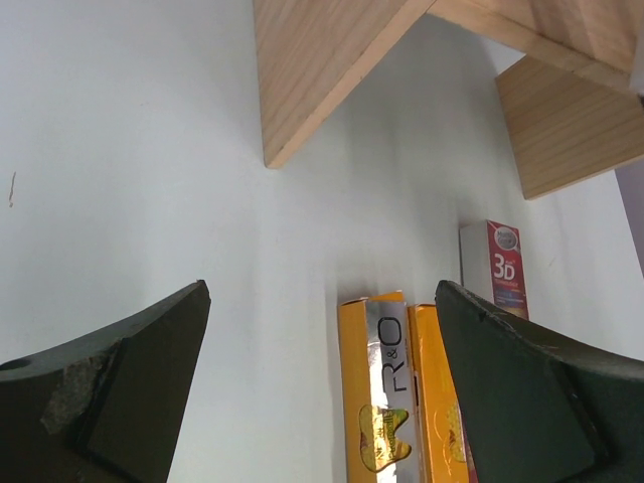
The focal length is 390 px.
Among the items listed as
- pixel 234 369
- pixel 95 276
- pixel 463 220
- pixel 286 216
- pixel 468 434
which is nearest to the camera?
pixel 468 434

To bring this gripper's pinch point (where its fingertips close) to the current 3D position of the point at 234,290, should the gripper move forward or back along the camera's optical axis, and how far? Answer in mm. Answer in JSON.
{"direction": "forward", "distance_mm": 169}

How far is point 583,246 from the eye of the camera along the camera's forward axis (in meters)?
0.59

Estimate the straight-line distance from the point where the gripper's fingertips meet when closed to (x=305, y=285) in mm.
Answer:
203

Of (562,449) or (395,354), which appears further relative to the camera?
(395,354)

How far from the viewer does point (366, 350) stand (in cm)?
31.9

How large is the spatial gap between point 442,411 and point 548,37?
0.935 feet

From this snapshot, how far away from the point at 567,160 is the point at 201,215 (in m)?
0.46

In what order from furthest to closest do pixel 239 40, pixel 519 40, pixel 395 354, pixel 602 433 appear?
1. pixel 239 40
2. pixel 395 354
3. pixel 519 40
4. pixel 602 433

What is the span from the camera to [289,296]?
0.34 metres

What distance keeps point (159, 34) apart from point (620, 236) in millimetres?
740

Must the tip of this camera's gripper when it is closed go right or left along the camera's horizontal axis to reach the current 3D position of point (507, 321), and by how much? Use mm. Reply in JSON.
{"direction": "right", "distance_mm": 49}

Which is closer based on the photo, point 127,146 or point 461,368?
point 461,368

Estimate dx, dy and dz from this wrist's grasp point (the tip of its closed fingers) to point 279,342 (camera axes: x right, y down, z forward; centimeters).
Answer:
(-3.6, 6.4, 17.7)

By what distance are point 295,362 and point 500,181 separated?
381 millimetres

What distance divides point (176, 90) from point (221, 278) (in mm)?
169

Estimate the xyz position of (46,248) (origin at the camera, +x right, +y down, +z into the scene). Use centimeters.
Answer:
(-18.8, 0.2, 26.3)

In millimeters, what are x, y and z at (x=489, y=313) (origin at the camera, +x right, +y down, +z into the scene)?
(45, 19, 108)

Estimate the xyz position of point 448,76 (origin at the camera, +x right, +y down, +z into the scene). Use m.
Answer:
(0.169, -0.230, 0.536)

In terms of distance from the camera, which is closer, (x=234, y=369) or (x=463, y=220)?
(x=234, y=369)

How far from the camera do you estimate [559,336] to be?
0.09 metres

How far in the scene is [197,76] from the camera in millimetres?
351

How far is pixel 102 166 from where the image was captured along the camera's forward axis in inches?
11.53

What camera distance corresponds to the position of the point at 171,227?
307 mm

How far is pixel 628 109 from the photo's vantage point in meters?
0.44

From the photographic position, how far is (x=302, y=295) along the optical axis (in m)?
0.35

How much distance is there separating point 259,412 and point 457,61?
52.3 cm
